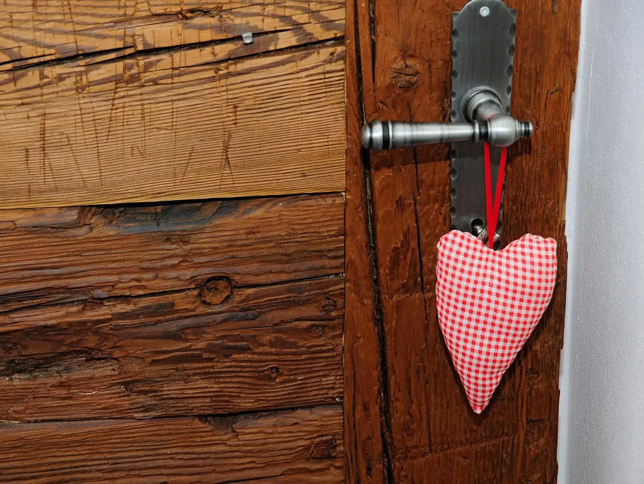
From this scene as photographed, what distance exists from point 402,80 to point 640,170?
0.75ft

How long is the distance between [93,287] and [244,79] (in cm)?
26

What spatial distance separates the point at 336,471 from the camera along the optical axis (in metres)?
0.63

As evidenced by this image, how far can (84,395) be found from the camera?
0.59 meters

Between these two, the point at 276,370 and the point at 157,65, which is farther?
the point at 276,370

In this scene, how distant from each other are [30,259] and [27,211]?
5 cm

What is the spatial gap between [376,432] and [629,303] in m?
0.30

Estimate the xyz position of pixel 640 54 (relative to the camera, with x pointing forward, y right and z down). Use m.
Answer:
(0.46, 0.27, -0.16)

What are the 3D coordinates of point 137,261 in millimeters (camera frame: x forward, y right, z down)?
(550, -189, 20)

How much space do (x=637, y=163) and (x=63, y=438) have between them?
2.14 feet

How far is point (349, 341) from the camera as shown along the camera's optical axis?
0.59 metres

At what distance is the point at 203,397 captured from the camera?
0.60 m

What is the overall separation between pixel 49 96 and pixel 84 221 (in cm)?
12

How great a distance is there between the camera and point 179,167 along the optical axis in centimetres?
52

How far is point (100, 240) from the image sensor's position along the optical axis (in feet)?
1.77

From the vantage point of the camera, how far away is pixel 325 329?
0.59 metres

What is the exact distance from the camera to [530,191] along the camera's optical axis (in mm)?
556

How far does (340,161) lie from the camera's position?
0.53 m

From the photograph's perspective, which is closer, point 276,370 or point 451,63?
point 451,63

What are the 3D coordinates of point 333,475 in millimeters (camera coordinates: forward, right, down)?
(635, 14, 276)
